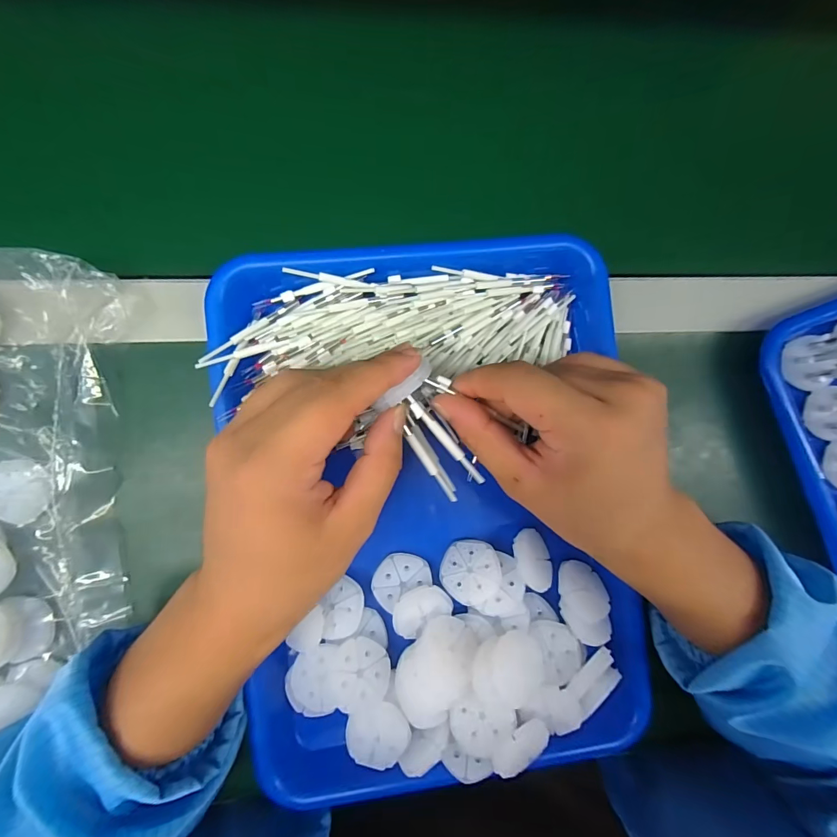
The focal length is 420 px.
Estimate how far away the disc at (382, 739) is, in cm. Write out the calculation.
Edges: (379, 700), (379, 770)
True size ≈ 4.2 cm
Apparent size = 770 − 700 = 70 px
Distance from the camera = focal length × true size ÷ apparent size = 420 × 4.2 ÷ 70 = 25.2 cm
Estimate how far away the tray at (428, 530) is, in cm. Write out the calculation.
Edges: (392, 248), (446, 787)
True size ≈ 34.7 cm
Apparent size = √((446 − 392)² + (787 − 248)²) = 542 px
Distance from the camera = focal length × true size ÷ apparent size = 420 × 34.7 ÷ 542 = 26.9 cm
